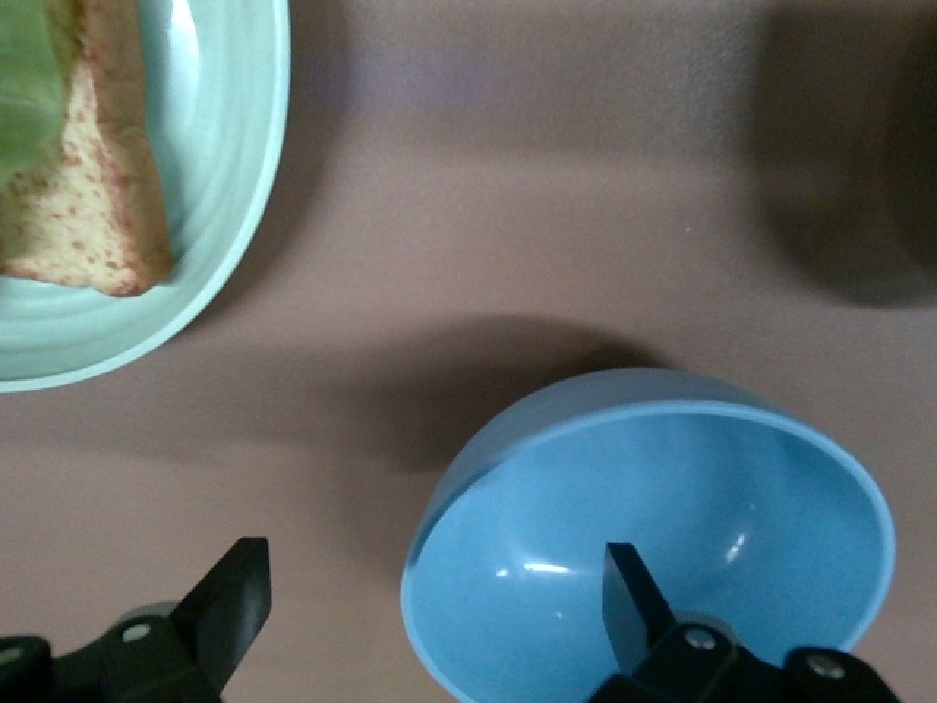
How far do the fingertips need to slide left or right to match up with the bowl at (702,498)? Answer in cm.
Right 9.1cm
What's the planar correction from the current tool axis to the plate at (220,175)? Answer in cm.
Left 5.7cm, up 11.1cm
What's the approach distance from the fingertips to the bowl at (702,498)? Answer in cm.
~3.6cm
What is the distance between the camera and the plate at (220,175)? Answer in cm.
~14.9cm
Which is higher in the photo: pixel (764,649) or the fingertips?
The fingertips
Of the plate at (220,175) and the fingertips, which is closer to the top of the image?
The plate at (220,175)
